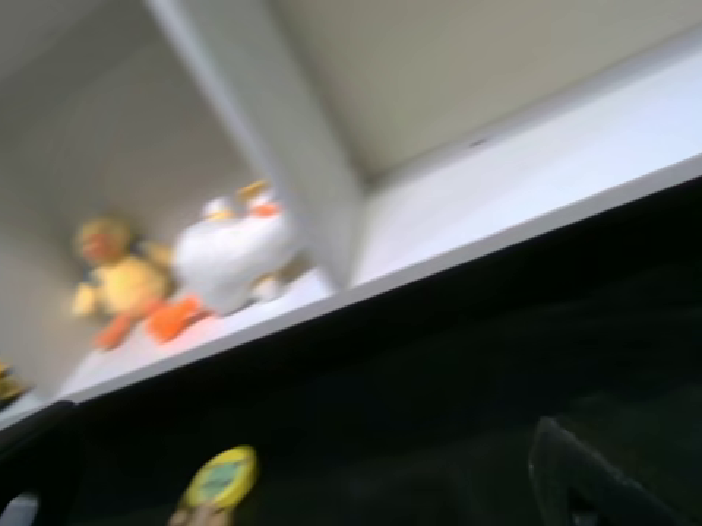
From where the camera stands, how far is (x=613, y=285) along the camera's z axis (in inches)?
13.65

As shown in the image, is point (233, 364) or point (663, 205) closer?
point (663, 205)

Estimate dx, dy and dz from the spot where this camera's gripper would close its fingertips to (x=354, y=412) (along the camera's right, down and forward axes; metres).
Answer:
(0.009, 0.082, 0.263)

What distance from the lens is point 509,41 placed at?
424mm

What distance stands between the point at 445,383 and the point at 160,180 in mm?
336

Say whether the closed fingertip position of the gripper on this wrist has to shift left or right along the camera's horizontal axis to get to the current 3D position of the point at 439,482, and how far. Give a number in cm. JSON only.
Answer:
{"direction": "right", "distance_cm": 5.8}

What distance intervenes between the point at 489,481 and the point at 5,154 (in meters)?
0.525

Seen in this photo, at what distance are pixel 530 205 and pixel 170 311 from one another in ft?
0.979

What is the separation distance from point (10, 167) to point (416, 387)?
452 mm

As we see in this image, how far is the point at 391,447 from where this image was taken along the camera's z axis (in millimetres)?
319

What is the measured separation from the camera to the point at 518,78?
439mm

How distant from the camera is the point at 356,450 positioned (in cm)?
33.2

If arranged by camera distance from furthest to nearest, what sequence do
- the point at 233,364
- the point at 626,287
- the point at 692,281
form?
1. the point at 233,364
2. the point at 626,287
3. the point at 692,281

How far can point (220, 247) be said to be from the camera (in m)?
0.358

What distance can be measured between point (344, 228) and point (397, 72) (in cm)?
16.8

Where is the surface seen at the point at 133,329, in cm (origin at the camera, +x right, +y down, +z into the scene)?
(-22.1, 6.8, 47.1)

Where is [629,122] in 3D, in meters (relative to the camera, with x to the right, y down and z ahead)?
(0.184, -0.094, 0.332)

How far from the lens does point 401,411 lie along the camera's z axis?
34.2 centimetres

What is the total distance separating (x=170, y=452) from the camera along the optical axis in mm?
435

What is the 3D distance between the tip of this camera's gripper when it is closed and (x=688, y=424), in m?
0.233

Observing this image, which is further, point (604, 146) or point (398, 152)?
point (398, 152)

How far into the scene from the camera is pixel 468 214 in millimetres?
331

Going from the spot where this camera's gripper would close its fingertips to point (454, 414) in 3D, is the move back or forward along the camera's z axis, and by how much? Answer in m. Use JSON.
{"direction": "forward", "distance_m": 0.220}

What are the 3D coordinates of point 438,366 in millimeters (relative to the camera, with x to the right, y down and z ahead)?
(64, 77, 361)

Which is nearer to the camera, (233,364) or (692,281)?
(692,281)

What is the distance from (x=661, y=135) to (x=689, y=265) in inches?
3.63

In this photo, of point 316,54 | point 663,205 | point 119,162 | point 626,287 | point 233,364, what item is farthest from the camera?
point 233,364
